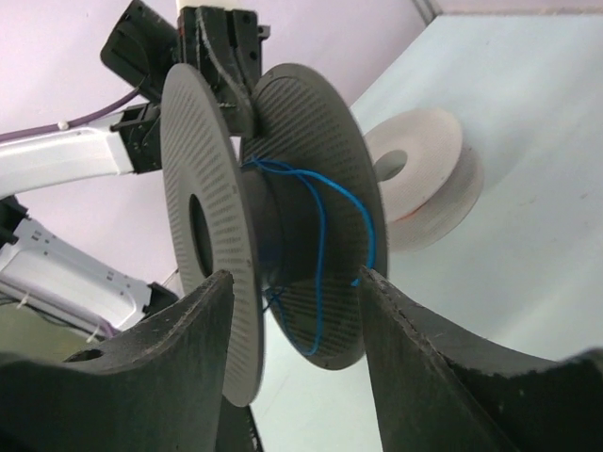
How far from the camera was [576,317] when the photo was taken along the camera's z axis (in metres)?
0.354

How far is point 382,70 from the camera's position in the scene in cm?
91.1

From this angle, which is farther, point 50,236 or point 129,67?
point 50,236

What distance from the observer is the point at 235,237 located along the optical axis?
7.00 inches

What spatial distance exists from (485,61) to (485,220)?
31.9 cm

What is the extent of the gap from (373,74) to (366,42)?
7.1cm

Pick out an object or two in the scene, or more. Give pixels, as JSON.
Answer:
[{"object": "thin bright blue cable", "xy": [318, 265]}]

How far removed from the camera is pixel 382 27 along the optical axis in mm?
870

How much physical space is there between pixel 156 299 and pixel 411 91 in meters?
0.562

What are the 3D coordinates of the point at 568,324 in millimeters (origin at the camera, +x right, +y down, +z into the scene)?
(234, 87, 355)

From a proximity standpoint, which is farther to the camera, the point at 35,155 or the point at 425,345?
the point at 35,155

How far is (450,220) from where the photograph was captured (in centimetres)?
50.4

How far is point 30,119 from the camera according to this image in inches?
28.14

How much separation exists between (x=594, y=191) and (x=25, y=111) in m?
0.855

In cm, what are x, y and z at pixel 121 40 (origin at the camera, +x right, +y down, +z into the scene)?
(-16.7, -17.1, 37.1)

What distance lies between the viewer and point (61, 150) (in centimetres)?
41.9

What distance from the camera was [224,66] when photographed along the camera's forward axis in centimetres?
31.3

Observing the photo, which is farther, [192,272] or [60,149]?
[60,149]
